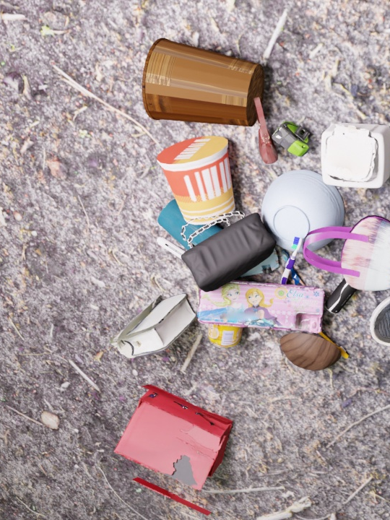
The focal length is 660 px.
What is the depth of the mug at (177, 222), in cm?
123.6
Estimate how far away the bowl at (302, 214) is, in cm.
114.6
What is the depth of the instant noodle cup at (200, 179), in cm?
116.3
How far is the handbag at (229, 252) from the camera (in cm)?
115.7
